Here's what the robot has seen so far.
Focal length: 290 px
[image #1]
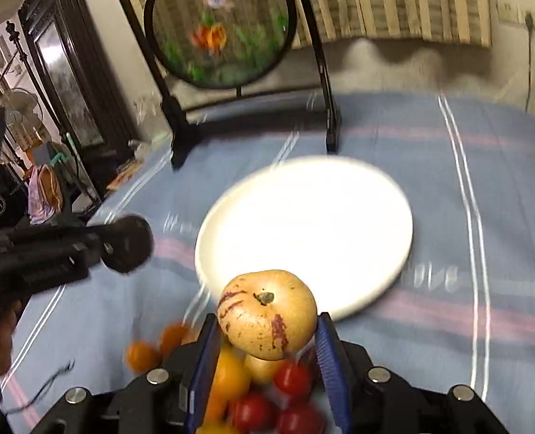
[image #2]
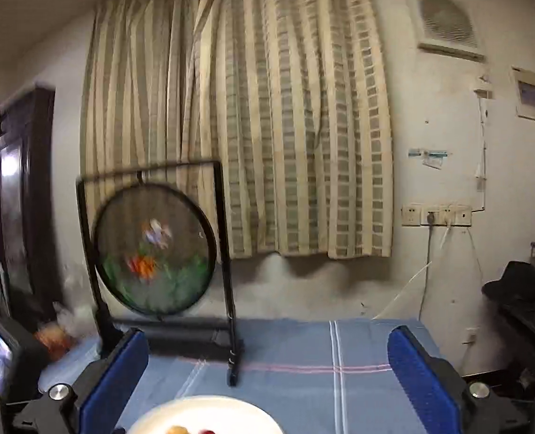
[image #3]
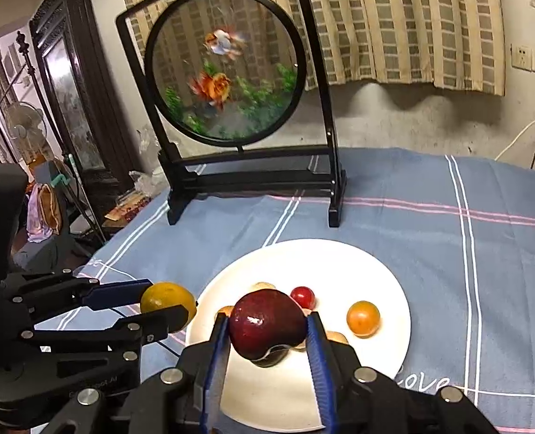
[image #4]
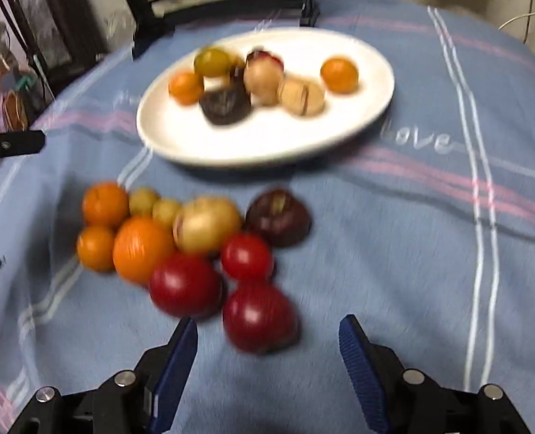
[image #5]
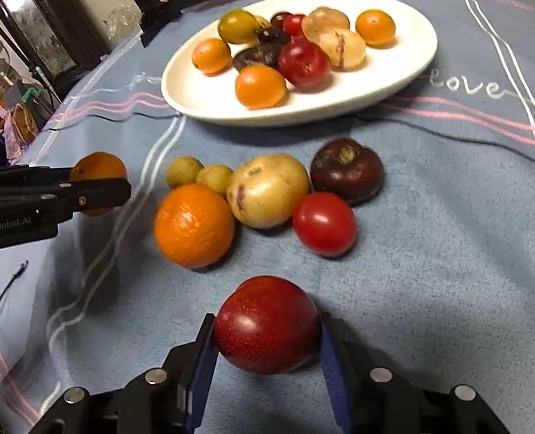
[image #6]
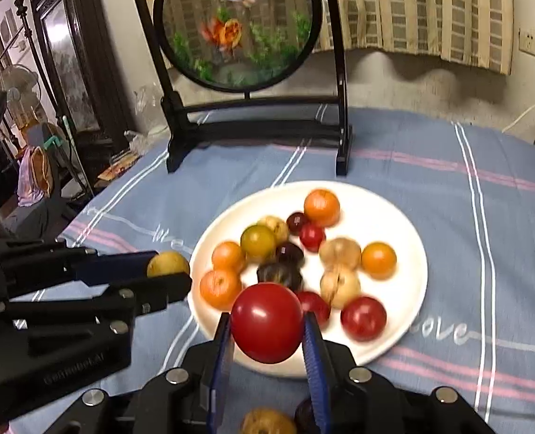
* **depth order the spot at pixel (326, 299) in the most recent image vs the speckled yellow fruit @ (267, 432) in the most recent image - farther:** spot at pixel (326, 299) in the most recent image
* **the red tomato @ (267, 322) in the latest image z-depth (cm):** 9.9
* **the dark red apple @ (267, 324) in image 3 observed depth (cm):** 9.8
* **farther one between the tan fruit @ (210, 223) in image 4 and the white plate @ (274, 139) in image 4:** white plate
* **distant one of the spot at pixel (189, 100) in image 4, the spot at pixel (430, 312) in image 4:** spot at pixel (189, 100) in image 4
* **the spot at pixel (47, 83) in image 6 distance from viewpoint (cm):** 136.8
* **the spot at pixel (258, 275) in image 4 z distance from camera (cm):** 15.8
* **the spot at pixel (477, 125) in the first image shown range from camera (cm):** 40.6
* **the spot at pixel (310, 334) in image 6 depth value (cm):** 9.7
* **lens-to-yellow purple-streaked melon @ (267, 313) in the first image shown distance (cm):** 10.1
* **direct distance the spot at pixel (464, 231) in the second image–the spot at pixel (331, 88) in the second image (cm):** 80.4
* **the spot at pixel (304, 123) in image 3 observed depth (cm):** 111.5
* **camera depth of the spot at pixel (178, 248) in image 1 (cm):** 39.8
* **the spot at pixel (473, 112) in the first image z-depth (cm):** 43.8
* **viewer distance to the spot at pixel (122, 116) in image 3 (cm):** 147.3
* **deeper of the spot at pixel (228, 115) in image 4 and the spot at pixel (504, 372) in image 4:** spot at pixel (228, 115) in image 4
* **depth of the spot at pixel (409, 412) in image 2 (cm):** 36.1
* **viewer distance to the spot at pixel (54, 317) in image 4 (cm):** 17.8
